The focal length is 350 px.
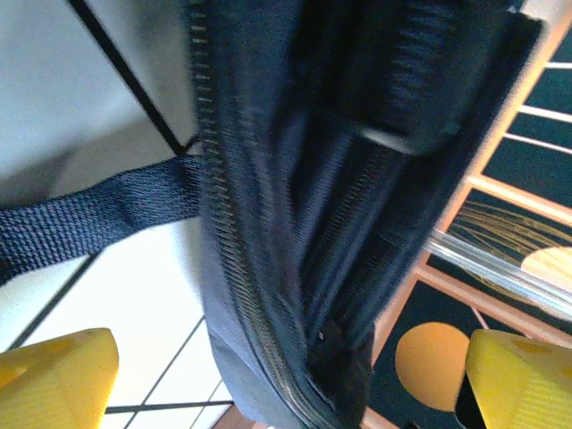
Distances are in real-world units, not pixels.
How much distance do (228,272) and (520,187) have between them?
2.137 feet

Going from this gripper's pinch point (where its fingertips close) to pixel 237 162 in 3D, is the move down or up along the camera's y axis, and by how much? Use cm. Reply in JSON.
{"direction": "up", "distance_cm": 4.6}

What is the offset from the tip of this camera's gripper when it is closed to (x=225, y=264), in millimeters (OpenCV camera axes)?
(-17, -21, 2)

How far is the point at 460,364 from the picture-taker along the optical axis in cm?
75.9

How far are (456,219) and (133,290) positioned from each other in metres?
0.774

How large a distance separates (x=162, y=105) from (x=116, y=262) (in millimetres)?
56

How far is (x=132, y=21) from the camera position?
0.088m

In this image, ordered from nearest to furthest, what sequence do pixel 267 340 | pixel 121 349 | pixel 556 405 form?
pixel 556 405 → pixel 267 340 → pixel 121 349

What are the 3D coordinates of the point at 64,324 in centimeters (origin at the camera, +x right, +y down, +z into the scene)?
(-7.2, 3.5, 11.5)

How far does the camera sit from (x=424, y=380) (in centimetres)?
75.4

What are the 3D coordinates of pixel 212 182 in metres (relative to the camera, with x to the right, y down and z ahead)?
(-0.017, -0.008, 0.082)

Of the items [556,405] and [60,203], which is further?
[60,203]

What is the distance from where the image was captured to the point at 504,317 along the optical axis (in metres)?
0.785

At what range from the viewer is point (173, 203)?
0.123 meters

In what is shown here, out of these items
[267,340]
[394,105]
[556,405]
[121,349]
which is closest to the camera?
[556,405]

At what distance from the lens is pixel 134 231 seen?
11.8 centimetres

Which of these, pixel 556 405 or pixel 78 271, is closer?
pixel 556 405

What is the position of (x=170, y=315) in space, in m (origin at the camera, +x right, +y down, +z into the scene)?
(-0.055, 0.048, 0.169)

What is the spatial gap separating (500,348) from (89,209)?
11.2cm

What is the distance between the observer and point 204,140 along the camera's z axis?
0.252ft

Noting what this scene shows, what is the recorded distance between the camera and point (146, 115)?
0.344ft

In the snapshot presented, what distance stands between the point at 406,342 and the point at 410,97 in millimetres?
810

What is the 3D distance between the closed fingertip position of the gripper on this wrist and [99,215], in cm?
6.6

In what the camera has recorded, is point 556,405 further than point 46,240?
No

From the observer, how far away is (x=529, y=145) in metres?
0.519

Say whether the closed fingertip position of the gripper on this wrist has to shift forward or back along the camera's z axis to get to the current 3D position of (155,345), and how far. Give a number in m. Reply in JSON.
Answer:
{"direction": "forward", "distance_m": 0.075}

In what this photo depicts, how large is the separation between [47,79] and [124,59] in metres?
0.020
